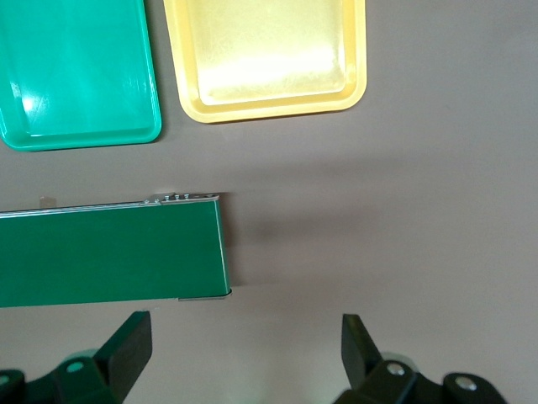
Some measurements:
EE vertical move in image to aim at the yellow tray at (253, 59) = Up.
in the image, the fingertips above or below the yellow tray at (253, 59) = Below.
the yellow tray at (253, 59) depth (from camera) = 47.1 centimeters.
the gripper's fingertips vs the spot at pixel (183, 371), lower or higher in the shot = Higher.
